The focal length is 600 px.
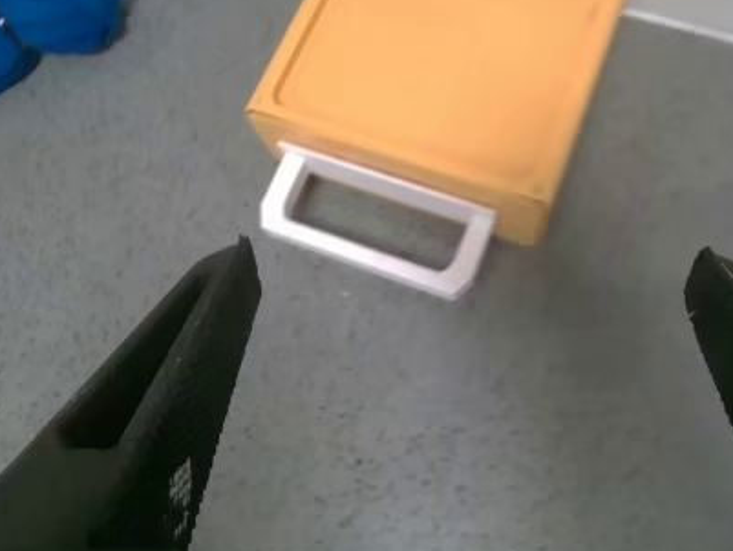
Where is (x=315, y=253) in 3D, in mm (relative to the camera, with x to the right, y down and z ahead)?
(-35, -15, 427)

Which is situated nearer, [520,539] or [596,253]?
[520,539]

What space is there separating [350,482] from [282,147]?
0.718 ft

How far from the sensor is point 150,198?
1.523 feet

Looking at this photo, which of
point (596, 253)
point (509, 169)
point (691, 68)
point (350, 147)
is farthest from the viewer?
point (691, 68)

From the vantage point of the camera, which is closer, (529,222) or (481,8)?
(529,222)

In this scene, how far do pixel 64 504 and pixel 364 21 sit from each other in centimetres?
37.3

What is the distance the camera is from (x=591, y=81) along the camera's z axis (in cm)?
34.8

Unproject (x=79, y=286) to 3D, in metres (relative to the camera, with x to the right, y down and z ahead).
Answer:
(-0.206, 0.008, 0.452)

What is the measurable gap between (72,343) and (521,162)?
1.093 ft

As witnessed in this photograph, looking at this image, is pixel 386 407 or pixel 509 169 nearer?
pixel 509 169

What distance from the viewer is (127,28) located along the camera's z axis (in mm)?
520

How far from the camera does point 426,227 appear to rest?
0.416 metres

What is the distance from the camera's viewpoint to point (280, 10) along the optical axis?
49.8cm

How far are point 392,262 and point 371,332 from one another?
0.057 metres

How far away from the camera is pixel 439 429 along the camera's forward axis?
37.4 centimetres

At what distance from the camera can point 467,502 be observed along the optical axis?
357mm

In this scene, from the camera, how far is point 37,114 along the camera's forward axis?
1.664ft

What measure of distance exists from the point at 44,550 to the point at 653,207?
408mm

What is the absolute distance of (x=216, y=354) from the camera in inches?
4.02

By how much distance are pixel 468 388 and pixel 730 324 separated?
0.284 m

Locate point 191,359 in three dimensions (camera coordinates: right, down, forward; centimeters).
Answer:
(-2.6, 1.3, 9.1)

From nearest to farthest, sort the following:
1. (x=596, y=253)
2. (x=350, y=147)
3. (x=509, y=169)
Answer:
(x=509, y=169) → (x=350, y=147) → (x=596, y=253)
